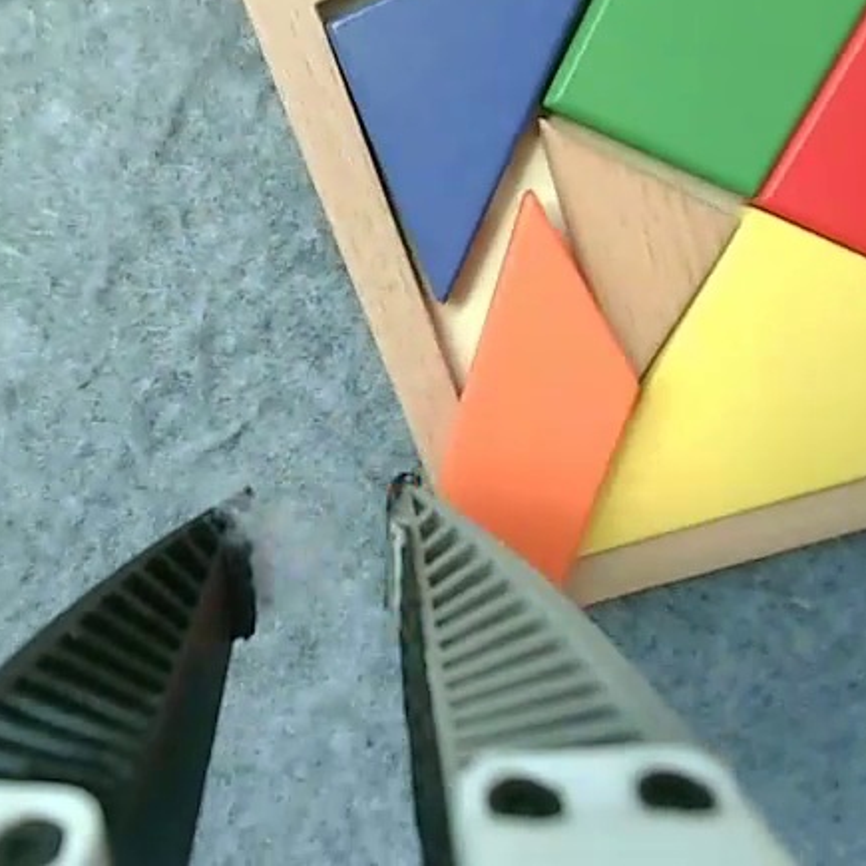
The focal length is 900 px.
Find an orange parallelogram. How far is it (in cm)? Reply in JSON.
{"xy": [546, 389], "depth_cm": 14.9}
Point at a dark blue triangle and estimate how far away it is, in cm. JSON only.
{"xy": [468, 70], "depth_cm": 13.8}
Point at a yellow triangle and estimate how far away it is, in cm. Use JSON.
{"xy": [805, 367], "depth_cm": 14.3}
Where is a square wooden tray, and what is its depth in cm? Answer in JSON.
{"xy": [295, 90], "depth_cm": 14.2}
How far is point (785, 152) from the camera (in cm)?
13.4
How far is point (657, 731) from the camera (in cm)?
8.2
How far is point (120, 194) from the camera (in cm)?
15.8
